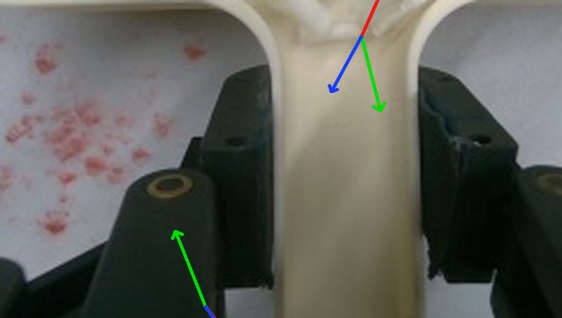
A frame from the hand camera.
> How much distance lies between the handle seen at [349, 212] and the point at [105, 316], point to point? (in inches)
approx. 2.2 inches
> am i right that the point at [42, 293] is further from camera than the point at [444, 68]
no
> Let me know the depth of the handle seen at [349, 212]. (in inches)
approx. 3.9 inches
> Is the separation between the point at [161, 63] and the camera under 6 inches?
yes
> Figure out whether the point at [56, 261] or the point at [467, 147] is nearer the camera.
the point at [467, 147]
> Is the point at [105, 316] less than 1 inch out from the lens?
no
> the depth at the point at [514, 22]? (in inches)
approx. 4.3 inches
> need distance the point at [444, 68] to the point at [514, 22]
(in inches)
approx. 0.7 inches
